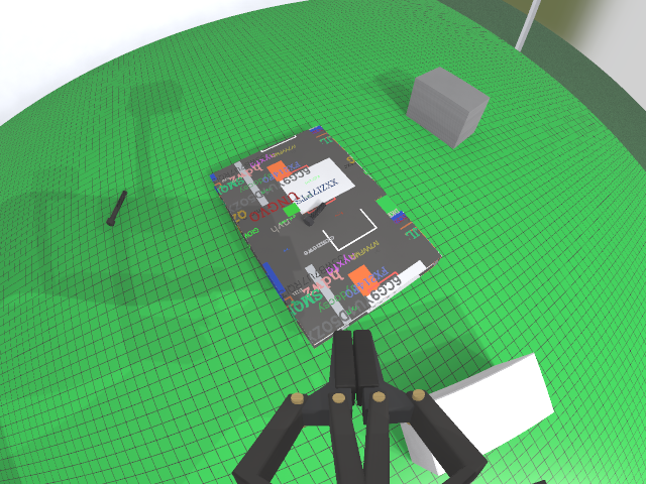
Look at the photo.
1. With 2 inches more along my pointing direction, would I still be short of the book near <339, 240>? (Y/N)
Y
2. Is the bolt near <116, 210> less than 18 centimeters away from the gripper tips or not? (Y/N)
N
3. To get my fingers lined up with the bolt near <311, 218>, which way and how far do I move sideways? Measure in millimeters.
25 millimeters left
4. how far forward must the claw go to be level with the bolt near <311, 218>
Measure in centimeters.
12.2 centimeters
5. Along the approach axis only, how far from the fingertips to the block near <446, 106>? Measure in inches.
8.7 inches
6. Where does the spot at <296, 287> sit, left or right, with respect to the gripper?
left
